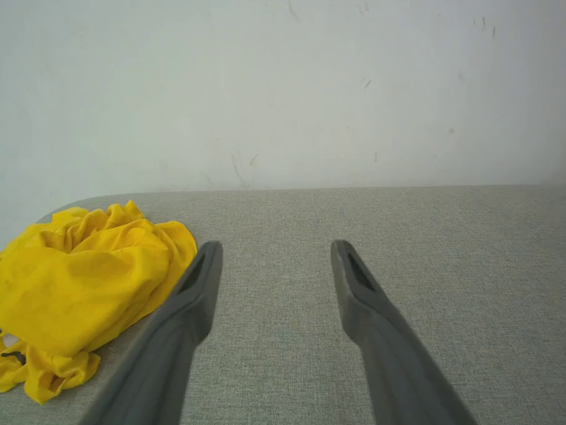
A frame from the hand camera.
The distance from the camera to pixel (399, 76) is 49 centimetres.
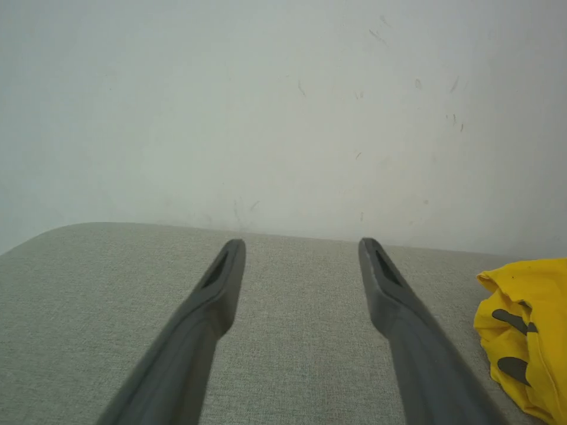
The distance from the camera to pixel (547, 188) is 53 centimetres.
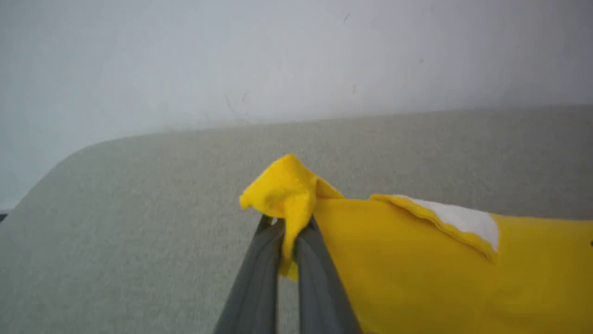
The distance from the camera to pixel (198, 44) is 41 centimetres.
